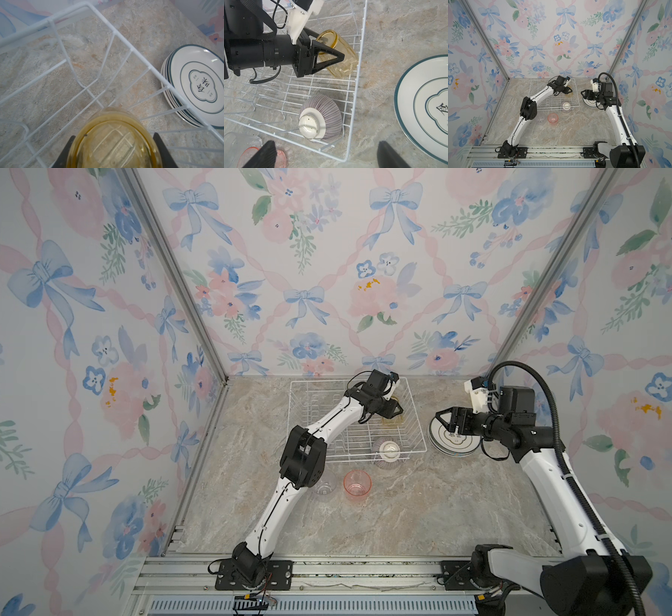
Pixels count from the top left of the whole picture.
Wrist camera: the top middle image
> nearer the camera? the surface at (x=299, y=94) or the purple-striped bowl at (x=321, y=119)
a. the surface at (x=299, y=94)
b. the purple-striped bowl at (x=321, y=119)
b. the purple-striped bowl at (x=321, y=119)
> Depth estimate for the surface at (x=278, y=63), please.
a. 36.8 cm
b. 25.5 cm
b. 25.5 cm
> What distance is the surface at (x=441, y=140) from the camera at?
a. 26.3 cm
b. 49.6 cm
a. 26.3 cm
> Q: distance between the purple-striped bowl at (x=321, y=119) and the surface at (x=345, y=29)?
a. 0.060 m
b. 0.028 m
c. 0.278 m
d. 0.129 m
c. 0.278 m
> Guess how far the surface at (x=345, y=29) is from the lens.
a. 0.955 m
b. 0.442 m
b. 0.442 m
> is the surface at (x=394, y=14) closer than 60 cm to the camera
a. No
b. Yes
b. Yes
